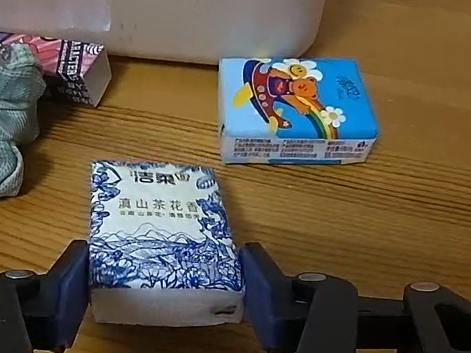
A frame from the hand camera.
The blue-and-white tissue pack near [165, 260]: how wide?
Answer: 0.040 meters
